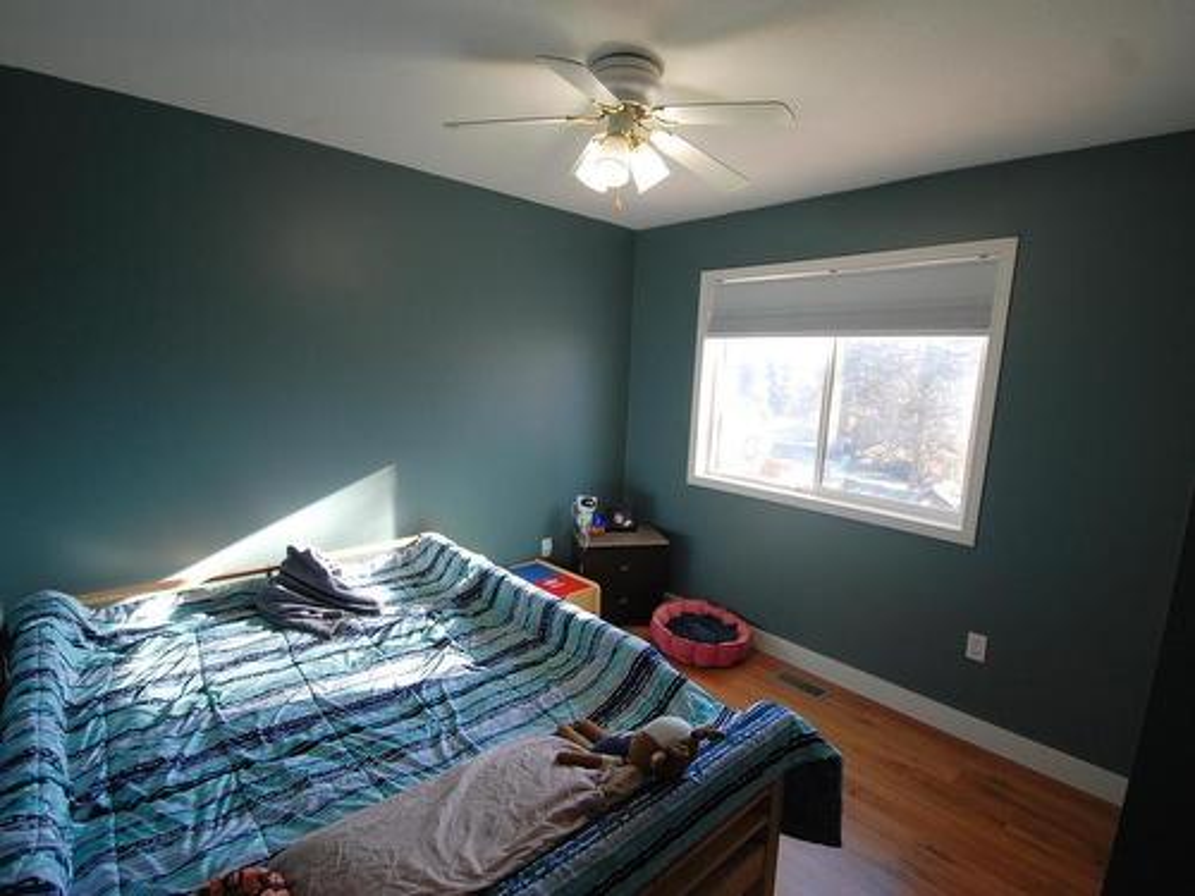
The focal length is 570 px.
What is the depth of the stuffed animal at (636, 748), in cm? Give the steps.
Edges: (556, 734), (723, 734)
Real size ~ 36.5 cm
Size in the image = 723 - 556 = 167 px
Depth = focal length * real size / size in the image = 570 * 36.5 / 167 = 124.6 cm
